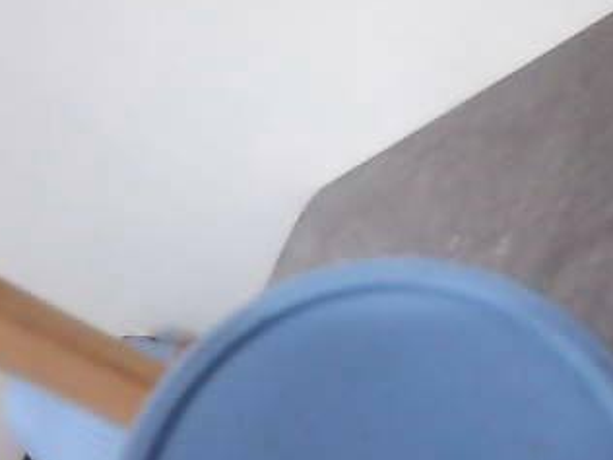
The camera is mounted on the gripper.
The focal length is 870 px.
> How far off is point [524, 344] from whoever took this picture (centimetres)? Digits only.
10.3
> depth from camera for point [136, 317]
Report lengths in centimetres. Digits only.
159.0
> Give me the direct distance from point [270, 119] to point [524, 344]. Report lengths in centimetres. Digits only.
93.3
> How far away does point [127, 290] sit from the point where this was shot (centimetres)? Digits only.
151.2
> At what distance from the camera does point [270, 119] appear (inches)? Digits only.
40.3
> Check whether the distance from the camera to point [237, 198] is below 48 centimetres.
No
